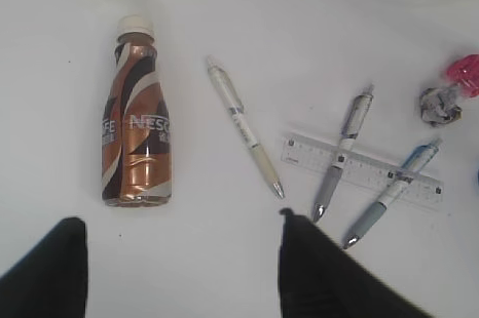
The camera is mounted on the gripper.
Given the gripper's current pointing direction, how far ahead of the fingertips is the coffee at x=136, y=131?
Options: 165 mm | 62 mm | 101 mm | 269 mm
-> 269 mm
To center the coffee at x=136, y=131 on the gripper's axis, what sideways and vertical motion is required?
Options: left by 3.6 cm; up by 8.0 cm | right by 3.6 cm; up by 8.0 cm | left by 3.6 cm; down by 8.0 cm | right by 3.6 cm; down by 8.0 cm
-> left by 3.6 cm; down by 8.0 cm
